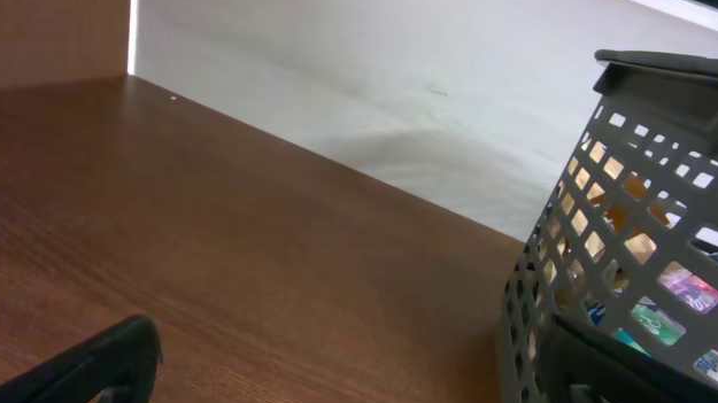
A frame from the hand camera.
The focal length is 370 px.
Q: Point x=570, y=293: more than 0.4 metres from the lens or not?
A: no
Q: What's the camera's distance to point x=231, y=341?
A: 0.280 metres
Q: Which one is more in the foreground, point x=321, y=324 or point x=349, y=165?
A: point x=321, y=324
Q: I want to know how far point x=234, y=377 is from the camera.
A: 0.257 metres
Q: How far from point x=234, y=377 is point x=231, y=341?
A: 0.030 metres
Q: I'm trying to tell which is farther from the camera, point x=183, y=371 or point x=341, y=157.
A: point x=341, y=157
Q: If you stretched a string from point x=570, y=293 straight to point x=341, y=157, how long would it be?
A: 0.438 metres
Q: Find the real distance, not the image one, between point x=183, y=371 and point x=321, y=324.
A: 0.114 metres
